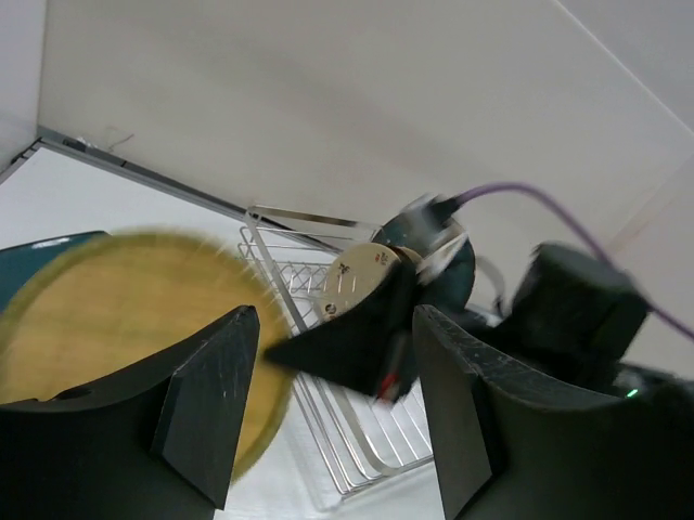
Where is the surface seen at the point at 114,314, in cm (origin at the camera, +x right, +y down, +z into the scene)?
(-14.9, 3.1, 26.6)

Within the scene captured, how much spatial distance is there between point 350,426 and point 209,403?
1.489 feet

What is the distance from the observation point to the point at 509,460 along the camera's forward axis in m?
0.062

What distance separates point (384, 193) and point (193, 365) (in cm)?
75.7

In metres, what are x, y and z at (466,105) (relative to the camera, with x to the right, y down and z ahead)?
(0.204, -0.281, 0.739)

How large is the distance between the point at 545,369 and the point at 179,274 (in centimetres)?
25.7

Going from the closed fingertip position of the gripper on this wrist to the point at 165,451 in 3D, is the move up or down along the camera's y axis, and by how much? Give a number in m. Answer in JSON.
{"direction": "down", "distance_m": 0.018}

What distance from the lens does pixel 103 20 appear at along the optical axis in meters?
0.585

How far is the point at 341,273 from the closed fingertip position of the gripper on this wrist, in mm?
465

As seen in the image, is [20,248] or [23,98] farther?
[23,98]

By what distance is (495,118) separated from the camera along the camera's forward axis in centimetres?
76.2

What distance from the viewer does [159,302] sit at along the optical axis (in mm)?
281

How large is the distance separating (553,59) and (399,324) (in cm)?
65.4

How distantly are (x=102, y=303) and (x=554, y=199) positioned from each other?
0.878 meters

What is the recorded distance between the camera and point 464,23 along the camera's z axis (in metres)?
0.656

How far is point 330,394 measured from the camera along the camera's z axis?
561mm

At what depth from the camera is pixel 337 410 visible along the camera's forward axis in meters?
0.550

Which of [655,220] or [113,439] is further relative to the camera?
[655,220]

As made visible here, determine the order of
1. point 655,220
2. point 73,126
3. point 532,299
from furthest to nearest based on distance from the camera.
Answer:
point 655,220 > point 73,126 > point 532,299

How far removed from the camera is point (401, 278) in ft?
0.973

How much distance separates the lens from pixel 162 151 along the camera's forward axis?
713 millimetres

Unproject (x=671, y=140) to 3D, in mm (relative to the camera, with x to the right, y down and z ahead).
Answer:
(649, -254, 846)

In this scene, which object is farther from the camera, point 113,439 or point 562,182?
point 562,182

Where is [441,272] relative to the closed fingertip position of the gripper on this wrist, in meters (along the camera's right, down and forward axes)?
(0.070, -0.012, 0.148)

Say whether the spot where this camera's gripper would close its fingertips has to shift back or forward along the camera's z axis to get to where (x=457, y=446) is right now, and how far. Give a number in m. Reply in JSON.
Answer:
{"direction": "back", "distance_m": 0.057}

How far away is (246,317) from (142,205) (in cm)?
60.7

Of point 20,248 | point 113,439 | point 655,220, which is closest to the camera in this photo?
point 113,439
